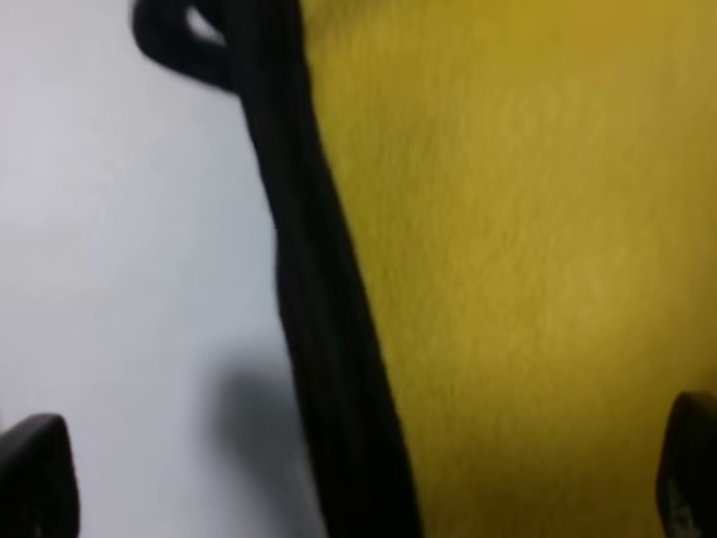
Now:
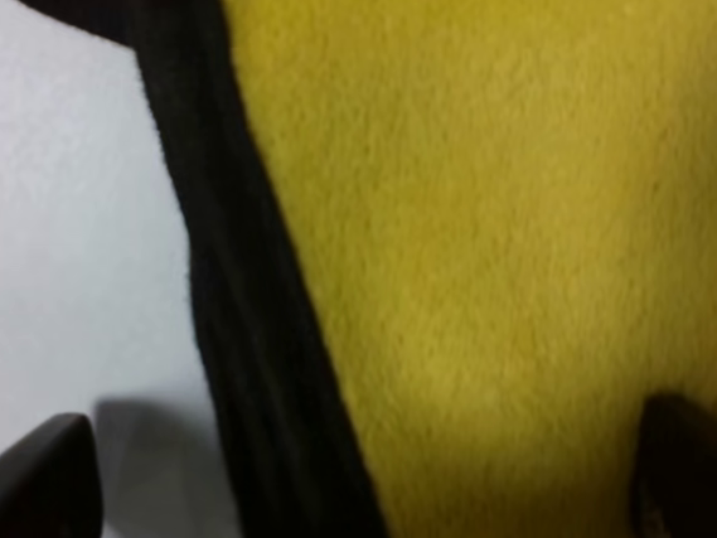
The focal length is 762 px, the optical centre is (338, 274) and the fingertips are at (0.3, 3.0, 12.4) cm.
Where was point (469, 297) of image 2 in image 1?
[484, 280]
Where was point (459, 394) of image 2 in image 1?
[476, 356]
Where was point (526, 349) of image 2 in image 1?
[527, 320]
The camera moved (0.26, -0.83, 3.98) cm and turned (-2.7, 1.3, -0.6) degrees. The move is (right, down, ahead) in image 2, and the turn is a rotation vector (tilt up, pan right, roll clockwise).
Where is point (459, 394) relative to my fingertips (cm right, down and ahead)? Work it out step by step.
Same point in image 1: (476, 356)
Lens distortion: small
Without the rotation = (476, 356) rotated by (2.7, -1.3, 0.6) degrees = (457, 321)
Shift in y = 321 − 394 = -73 px
Pixels from centre = 321 − 274 = 47 px
Depth = (focal length × move down − pixels from centre × move ahead) / shift = (762 × (-0.83) − 47 × 3.98) / (-73) = (-632.46 − 187.06) / (-73) = -819.52 / (-73) = 11.2 cm
Right of the camera = (x − centre x) × depth / focal length = (459 − 338) × 11.2 / 762 = 1.8 cm
Down from the camera = (y − centre y) × depth / focal length = (394 − 274) × 11.2 / 762 = 1.8 cm
From the fingertips = (right, down, depth) − fingertips = (1.8, 1.8, 11.2) − (0.3, 3.0, 12.4) = (1.5, -1.2, -1.2) cm
Between the fingers? maybe
